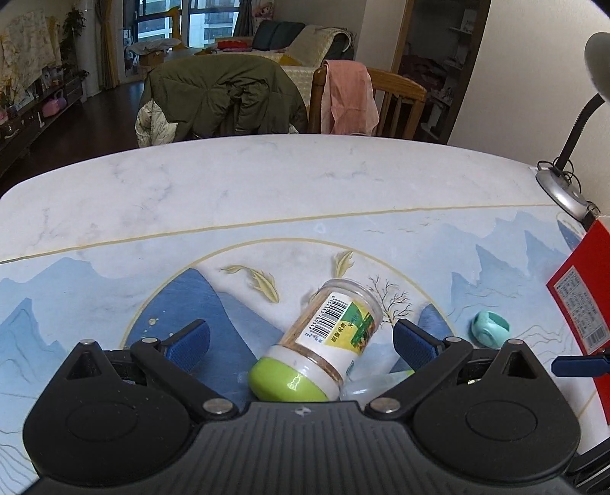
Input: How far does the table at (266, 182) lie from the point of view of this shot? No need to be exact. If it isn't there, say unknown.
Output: 30 cm.
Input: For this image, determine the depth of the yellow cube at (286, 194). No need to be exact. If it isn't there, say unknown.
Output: unknown
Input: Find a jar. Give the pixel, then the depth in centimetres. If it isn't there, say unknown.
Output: (330, 342), 14 cm
